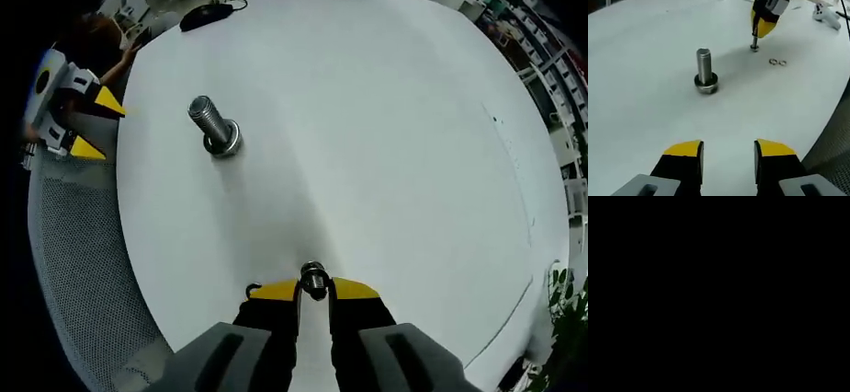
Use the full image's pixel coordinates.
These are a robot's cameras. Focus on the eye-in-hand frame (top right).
Which is nearer in depth, point (842, 41) or point (683, 157)? -> point (683, 157)
I need to know if the stud near (754, 42) is closer than 10 centimetres to the camera. True or false? -> false
Which would the camera see as farther away: point (706, 190) or point (676, 73)? -> point (676, 73)
In this picture, how far from the camera is point (696, 24)? Round it. Say it as you would aloud. -> forty-one centimetres
Can you see whether point (665, 36) or point (726, 90) is farther from the camera? -> point (665, 36)
What's the distance between point (842, 41) and the stud near (754, 42)? Round it. Say it as you would aloud. -> thirty-four centimetres
In the actual world, point (706, 190) is how far from point (696, 24)? Round it. Say it as you would aloud. -> forty-one centimetres
